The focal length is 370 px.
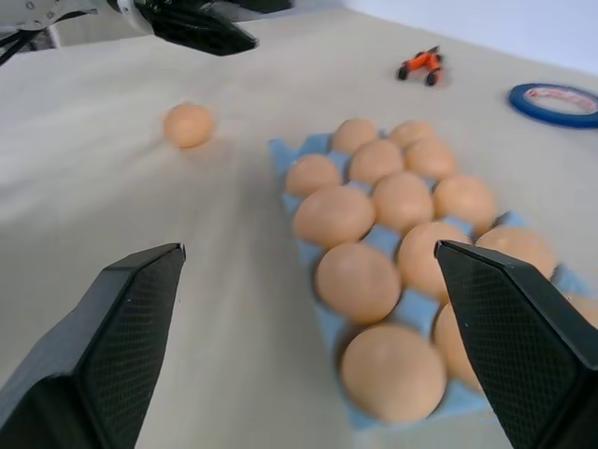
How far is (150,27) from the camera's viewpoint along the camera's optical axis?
274 millimetres

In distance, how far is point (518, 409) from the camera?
0.067 meters

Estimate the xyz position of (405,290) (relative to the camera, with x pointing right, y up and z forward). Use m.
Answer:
(0.057, -0.033, 0.185)

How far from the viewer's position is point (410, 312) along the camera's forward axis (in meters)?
0.176

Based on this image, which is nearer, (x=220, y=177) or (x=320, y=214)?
(x=320, y=214)

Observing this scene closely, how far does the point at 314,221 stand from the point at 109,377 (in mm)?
165

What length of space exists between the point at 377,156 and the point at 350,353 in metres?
0.149

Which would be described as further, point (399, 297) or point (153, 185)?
point (153, 185)

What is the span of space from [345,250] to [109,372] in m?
0.148

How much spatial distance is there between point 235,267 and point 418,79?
40.7cm

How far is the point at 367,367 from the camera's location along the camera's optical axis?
0.153 metres

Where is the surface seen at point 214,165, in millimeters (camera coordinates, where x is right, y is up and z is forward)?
(-73, 55, 343)

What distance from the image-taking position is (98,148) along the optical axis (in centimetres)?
36.6

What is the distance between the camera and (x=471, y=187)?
0.772 ft

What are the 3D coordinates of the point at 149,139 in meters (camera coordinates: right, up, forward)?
(-0.148, 0.087, 0.378)

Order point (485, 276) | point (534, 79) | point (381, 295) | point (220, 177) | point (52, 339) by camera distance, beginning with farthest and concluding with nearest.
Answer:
point (534, 79)
point (220, 177)
point (381, 295)
point (485, 276)
point (52, 339)

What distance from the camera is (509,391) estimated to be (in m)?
0.069

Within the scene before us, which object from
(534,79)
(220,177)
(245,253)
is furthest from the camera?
(534,79)

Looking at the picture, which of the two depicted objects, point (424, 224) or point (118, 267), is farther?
point (424, 224)

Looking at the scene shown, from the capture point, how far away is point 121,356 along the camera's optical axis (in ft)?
0.212

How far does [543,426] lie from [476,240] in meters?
0.170

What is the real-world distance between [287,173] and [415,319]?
14.2 cm

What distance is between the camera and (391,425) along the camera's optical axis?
0.472 feet
